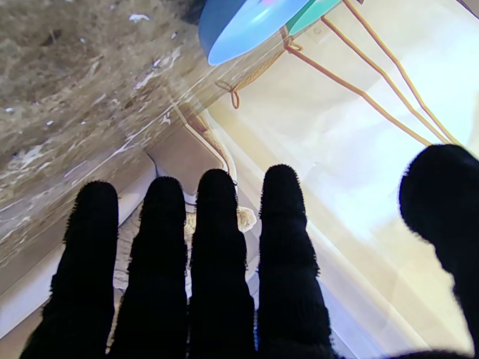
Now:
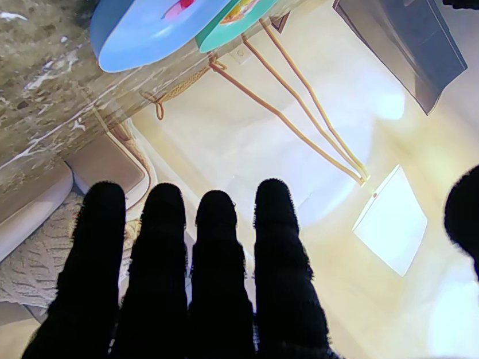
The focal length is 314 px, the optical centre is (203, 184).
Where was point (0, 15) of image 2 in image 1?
[130, 17]
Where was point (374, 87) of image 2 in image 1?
[477, 55]
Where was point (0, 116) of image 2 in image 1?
[110, 117]
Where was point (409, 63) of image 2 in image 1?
out of view
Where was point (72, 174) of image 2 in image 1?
[155, 166]
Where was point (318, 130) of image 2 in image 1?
[409, 109]
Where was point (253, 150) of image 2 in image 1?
[335, 135]
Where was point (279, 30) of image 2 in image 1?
[360, 0]
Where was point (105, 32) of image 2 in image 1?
[217, 24]
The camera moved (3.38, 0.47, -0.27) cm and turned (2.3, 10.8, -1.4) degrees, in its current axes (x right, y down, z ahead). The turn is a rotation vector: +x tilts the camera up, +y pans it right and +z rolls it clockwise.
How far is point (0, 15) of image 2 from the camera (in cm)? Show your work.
Same point in image 1: (130, 17)
Lens distortion: small
Without the rotation = (130, 17) rotated by (-2.3, -10.8, 1.4) degrees = (71, 20)
Parallax in x = 71 - 0 = 71 px
Pixels from centre = 71 - 203 = -132 px
Depth = (focal length * move right - pixels from centre * move ahead) / parallax = (314 * 3.38 - (-132) * (-0.27)) / 71 = (1061.32 - 35.64) / 71 = 1025.68 / 71 = 14.4 cm
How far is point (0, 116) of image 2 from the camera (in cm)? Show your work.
Same point in image 1: (110, 117)
Lens distortion: small
Without the rotation = (110, 117) rotated by (-2.3, -10.8, 1.4) degrees = (44, 122)
Parallax in x = 44 - 0 = 44 px
Pixels from centre = 44 - 203 = -159 px
Depth = (focal length * move right - pixels from centre * move ahead) / parallax = (314 * 3.38 - (-159) * (-0.27)) / 44 = (1061.32 - 42.93) / 44 = 1018.39 / 44 = 23.1 cm
